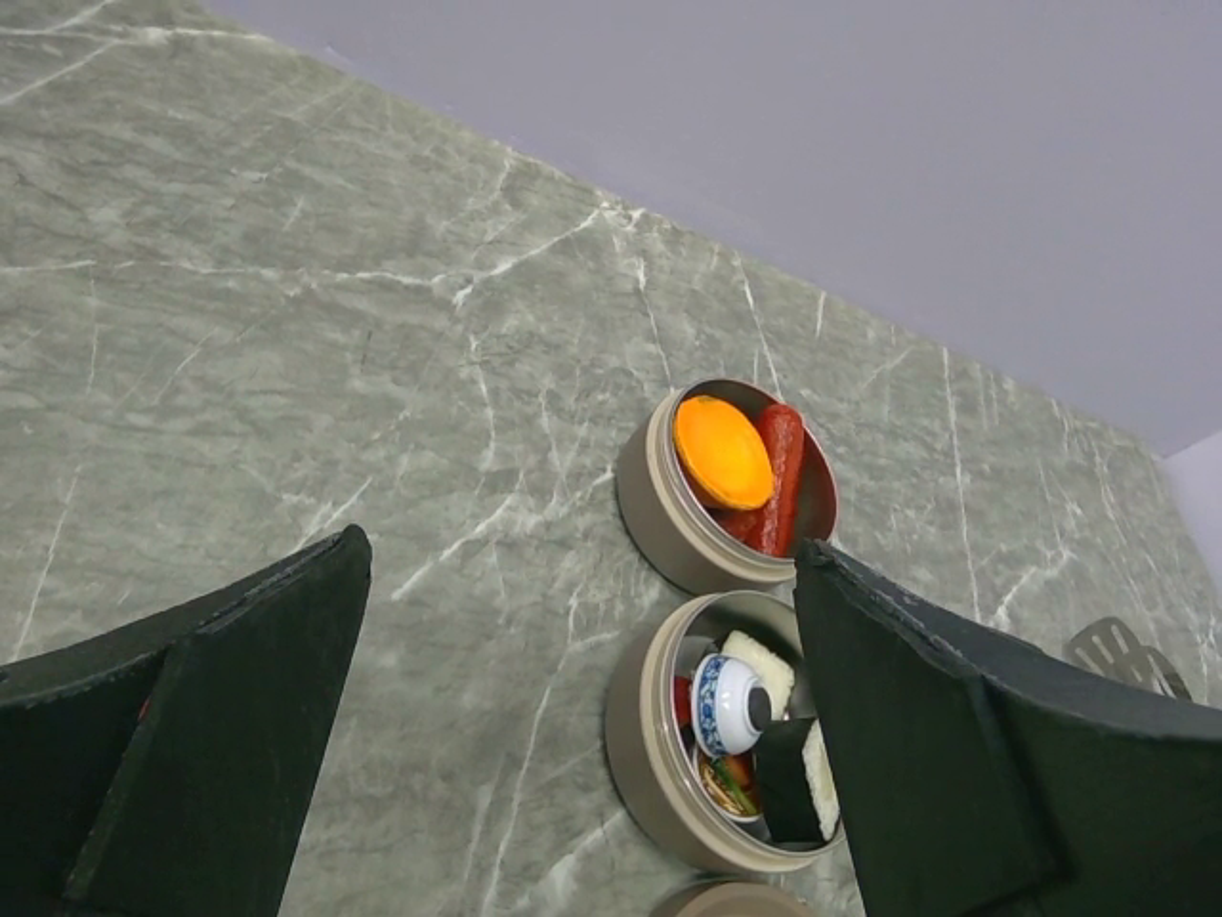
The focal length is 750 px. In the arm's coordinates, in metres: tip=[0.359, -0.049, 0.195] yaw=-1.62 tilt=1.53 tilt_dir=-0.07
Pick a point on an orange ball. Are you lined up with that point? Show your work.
Orange ball: pixel (724, 449)
Where the gripper would land if lowered vertically: (355, 765)
Error right in the image ≈ 0.134 m
Error up in the image ≈ 0.156 m
Image right, in the arm's axes = (cos(yaw), sin(yaw)) = (cos(-1.62), sin(-1.62)) = (-0.049, -0.999)
Image up, in the arm's axes = (-sin(yaw), cos(yaw)) = (0.999, -0.049)
Move = error right × image right + error up × image up = 0.134 × (-0.049, -0.999) + 0.156 × (0.999, -0.049) = (0.149, -0.142) m
Target = tip + move = (0.359, -0.049) + (0.149, -0.142) = (0.508, -0.191) m
Distance to move = √(0.149² + (-0.142)²) = 0.206 m
Lined up (within 0.02 m)? 0.206 ≥ 0.02, so no
